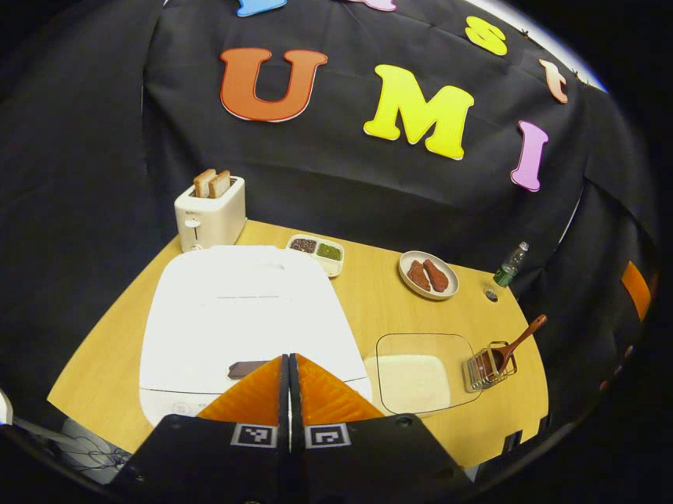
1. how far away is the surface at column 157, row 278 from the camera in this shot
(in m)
0.477m.
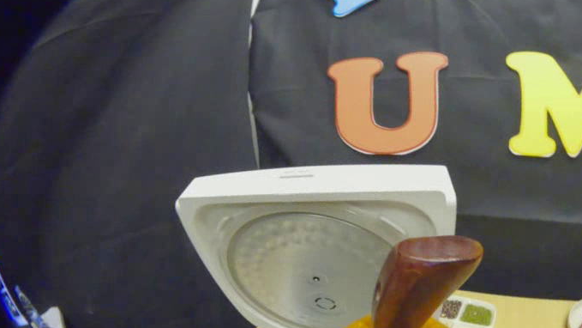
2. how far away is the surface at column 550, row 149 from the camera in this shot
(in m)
0.427m.
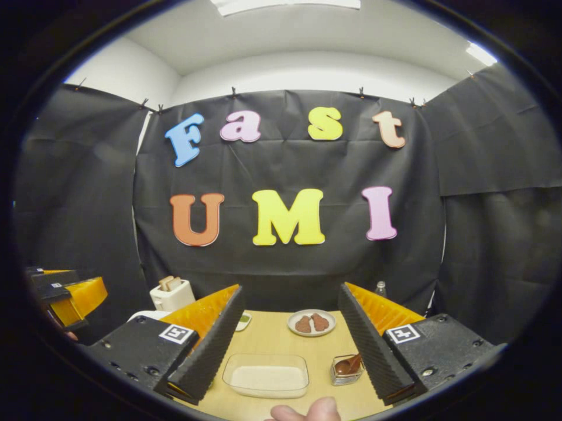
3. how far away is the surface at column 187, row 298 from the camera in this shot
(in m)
0.716m.
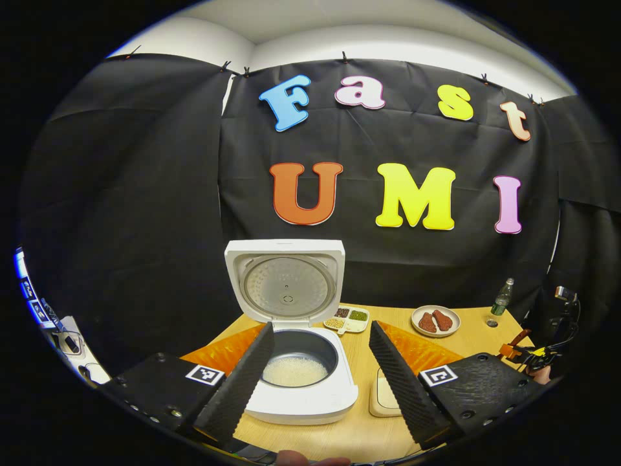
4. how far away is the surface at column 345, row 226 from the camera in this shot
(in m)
0.905m.
